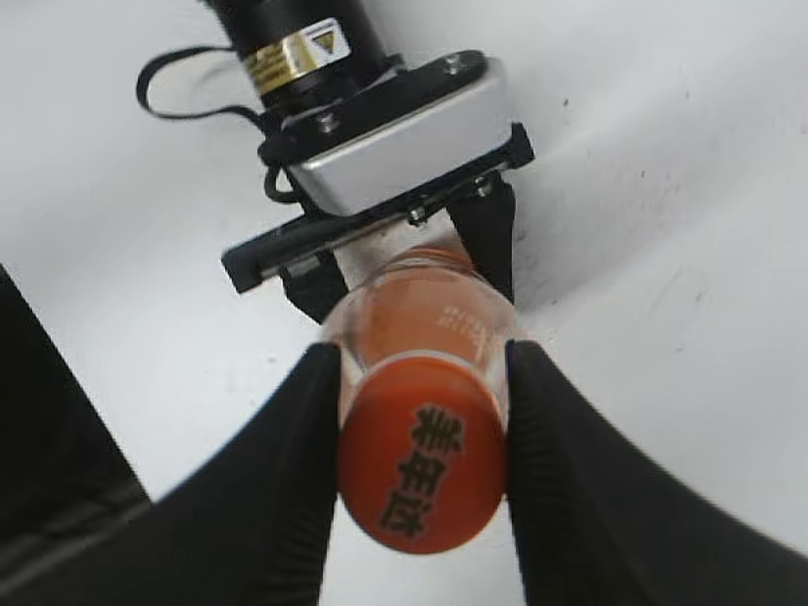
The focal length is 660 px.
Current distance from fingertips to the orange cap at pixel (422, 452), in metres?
0.020 m
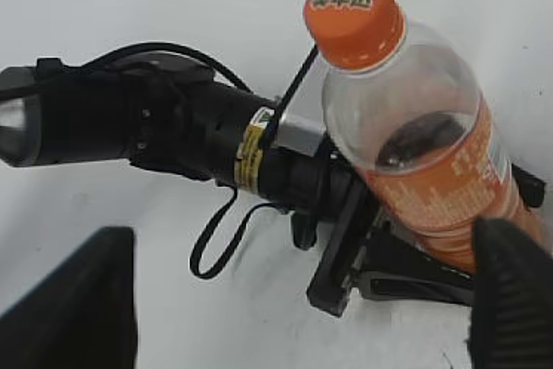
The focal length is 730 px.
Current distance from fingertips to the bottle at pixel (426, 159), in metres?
0.135 m
